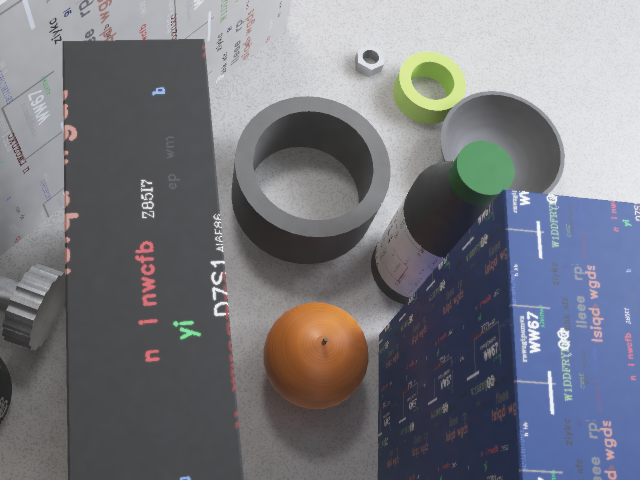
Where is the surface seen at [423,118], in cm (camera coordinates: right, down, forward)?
(7.4, -8.7, 56.1)

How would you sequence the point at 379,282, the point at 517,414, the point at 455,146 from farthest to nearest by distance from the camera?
1. the point at 455,146
2. the point at 379,282
3. the point at 517,414

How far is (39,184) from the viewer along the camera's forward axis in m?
0.457

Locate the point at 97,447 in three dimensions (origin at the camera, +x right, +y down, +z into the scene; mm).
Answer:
(-76, 71, 266)

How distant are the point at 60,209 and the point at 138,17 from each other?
150 millimetres

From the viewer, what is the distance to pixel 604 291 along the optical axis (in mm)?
290

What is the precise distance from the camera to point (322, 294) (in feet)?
1.662

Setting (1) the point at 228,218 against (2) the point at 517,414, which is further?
(1) the point at 228,218

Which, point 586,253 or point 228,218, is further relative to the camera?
point 228,218

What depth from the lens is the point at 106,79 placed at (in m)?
0.319

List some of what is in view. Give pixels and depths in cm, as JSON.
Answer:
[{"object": "nut", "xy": [372, 55], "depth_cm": 57.7}]

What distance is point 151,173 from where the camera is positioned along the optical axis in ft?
1.007

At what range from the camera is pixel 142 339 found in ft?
0.926

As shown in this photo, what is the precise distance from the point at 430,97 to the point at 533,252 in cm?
30.5

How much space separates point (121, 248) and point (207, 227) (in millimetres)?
33

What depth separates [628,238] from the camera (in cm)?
30.0

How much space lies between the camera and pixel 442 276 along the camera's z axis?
0.371 metres

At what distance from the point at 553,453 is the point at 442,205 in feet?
0.553
